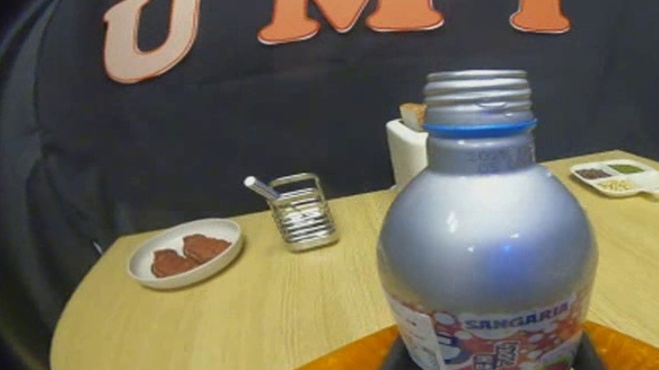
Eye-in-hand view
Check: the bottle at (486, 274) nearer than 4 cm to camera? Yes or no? no
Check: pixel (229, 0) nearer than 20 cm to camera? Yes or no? no
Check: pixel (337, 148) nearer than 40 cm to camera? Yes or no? no
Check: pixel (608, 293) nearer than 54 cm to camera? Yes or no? yes
